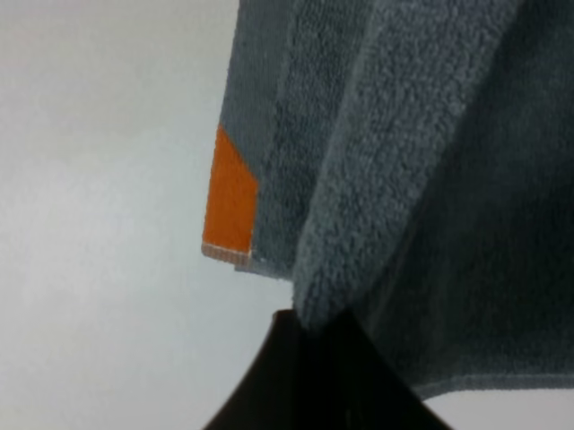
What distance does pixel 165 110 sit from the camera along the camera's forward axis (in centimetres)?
23.0

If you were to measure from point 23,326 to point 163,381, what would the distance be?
0.220 feet

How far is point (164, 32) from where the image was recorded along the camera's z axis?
225 millimetres

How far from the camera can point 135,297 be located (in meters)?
0.242

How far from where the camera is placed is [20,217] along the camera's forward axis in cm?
23.9

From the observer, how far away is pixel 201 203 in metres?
0.235

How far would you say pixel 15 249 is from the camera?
0.241 meters

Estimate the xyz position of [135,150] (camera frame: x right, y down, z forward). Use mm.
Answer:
(-64, -26, 233)

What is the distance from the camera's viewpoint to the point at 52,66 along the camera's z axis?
0.229 meters

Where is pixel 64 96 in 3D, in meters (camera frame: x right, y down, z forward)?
(-0.093, -0.049, 0.231)

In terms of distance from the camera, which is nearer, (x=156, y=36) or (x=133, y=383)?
(x=156, y=36)

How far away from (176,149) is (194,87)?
0.027 metres

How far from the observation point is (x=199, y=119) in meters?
0.229

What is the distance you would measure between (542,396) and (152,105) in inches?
8.25

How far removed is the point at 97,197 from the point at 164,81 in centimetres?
5.8

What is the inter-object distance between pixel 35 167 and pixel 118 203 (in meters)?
0.038

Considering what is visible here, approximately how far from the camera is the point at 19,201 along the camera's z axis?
0.781ft

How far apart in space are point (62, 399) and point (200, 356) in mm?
67

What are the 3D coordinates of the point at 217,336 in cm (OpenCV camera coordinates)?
(-3.0, 5.5, 24.3)

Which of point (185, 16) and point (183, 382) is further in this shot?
point (183, 382)
